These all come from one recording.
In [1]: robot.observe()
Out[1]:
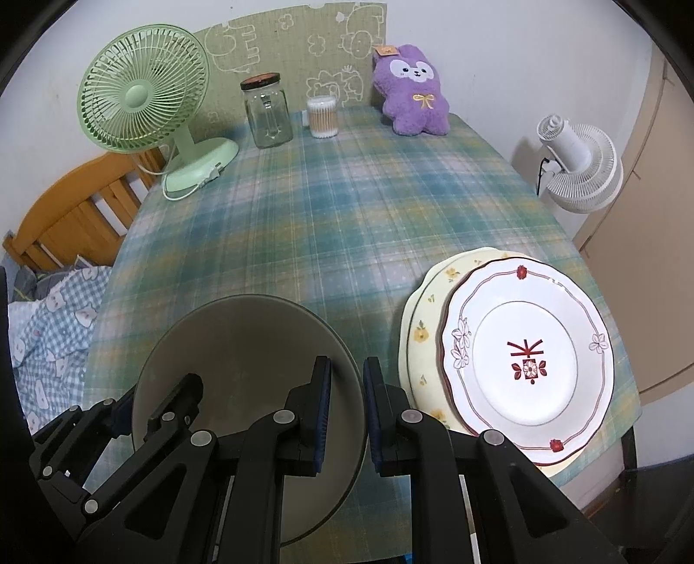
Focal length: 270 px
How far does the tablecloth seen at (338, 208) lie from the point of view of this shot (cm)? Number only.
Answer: 32.6
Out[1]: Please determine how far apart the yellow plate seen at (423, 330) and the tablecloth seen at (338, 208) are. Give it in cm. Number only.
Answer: 20.2
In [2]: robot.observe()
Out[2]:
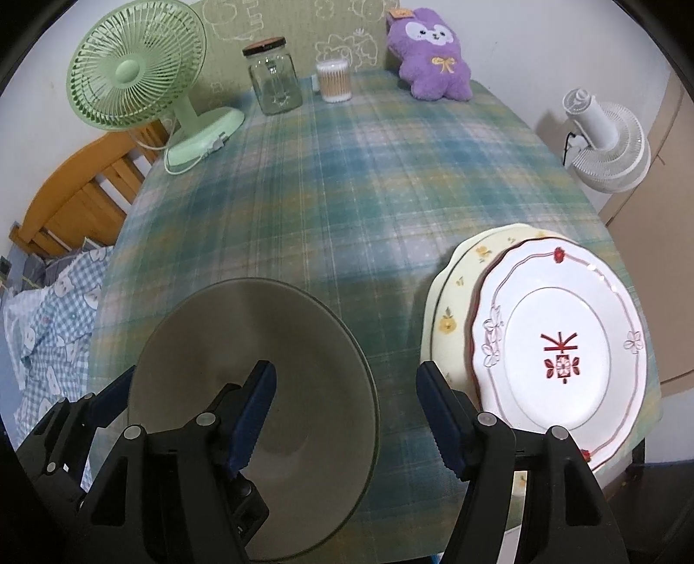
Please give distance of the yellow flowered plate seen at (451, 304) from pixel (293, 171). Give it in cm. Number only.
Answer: 24.4
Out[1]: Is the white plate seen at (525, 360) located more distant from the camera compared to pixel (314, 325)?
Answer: yes
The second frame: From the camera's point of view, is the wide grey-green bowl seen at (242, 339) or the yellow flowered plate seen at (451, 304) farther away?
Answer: yellow flowered plate
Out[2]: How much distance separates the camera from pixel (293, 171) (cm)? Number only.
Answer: 29.6
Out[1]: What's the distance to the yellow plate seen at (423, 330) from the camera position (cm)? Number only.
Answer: 19.2
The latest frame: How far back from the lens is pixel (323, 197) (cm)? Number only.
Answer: 27.1
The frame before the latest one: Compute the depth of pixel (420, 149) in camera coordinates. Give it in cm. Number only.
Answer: 40.3
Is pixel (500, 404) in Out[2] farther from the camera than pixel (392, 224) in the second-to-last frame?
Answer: no
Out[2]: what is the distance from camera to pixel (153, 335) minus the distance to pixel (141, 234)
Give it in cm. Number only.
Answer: -18.0
